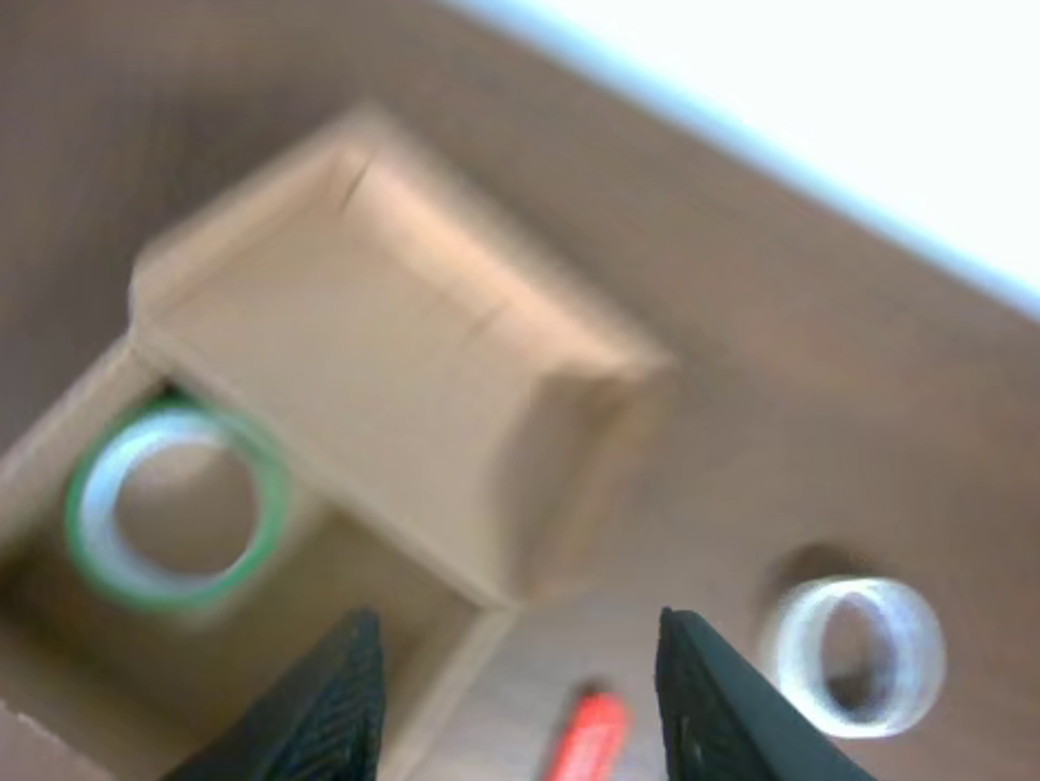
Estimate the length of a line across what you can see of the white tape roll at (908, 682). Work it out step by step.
Physical size ≈ 9.7 cm
Edge pixels: (851, 577), (851, 737)
Apparent size = 737 - 577 = 160 px
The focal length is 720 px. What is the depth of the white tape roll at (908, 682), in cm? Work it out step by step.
Distance from the camera = focal length · physical size / apparent size = 720 · 9.7 / 160 = 43.6 cm
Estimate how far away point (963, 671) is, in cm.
48.1
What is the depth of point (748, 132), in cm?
49.7
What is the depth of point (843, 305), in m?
0.516
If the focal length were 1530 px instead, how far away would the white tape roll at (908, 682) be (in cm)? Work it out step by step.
Distance from the camera = focal length · physical size / apparent size = 1530 · 9.7 / 160 = 92.8 cm
